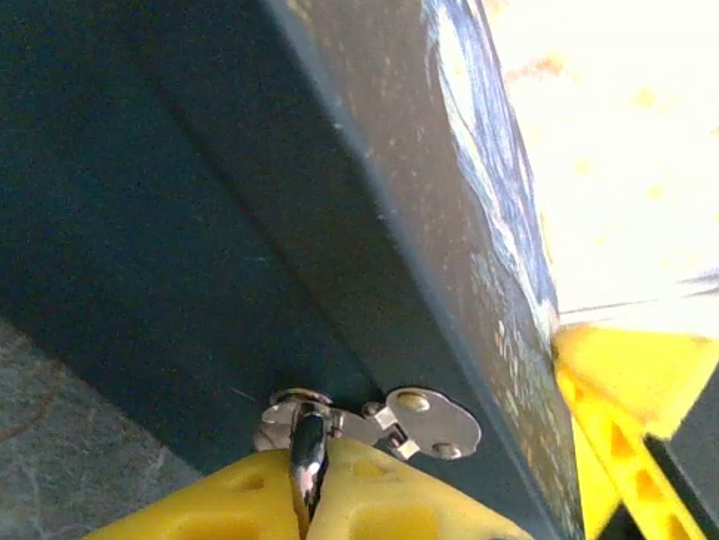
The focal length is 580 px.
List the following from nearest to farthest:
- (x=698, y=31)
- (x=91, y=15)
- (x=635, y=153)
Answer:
(x=91, y=15) < (x=698, y=31) < (x=635, y=153)

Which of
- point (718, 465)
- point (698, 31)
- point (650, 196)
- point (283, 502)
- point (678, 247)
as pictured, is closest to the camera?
point (283, 502)

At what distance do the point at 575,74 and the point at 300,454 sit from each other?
0.50 metres

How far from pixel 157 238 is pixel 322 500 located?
39 millimetres

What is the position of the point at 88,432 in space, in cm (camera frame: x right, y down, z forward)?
(-5.2, 3.1, 10.8)

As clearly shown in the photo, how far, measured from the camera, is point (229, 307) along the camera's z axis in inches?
3.25

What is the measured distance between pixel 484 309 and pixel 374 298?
2.9 cm

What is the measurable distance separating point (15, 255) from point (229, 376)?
1.51 inches

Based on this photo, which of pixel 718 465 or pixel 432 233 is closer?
pixel 432 233

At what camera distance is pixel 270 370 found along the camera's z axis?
93 millimetres

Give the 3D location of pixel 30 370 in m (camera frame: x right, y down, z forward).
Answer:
(-0.059, 0.018, 0.099)

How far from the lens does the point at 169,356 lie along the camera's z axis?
9.6 centimetres

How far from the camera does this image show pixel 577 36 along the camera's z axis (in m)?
0.47

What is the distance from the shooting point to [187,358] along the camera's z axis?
95mm

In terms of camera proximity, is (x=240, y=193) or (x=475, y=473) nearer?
(x=240, y=193)

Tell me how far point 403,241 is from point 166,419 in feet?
0.24

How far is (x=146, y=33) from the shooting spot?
0.05m

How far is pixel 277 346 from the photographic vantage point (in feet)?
0.29

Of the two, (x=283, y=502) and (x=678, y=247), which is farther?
(x=678, y=247)

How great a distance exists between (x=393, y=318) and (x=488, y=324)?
0.03m

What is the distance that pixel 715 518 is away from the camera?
0.13 meters

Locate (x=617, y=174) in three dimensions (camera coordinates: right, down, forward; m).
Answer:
(0.259, -0.097, 0.609)

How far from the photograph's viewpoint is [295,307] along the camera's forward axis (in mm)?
80
